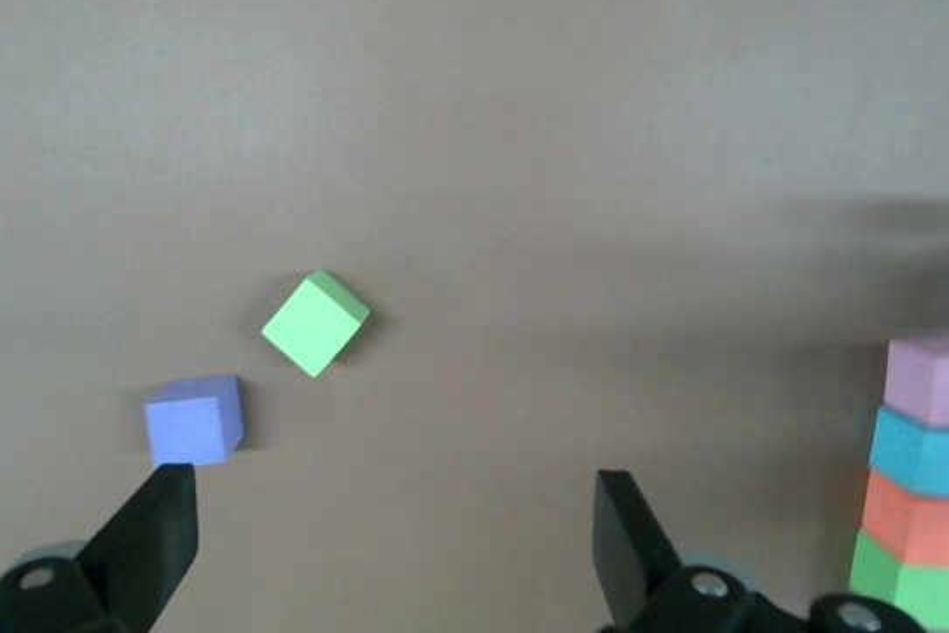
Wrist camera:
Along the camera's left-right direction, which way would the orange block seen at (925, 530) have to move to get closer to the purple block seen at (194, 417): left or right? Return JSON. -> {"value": "left"}
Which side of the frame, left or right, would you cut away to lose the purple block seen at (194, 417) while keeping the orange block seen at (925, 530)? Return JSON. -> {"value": "left"}
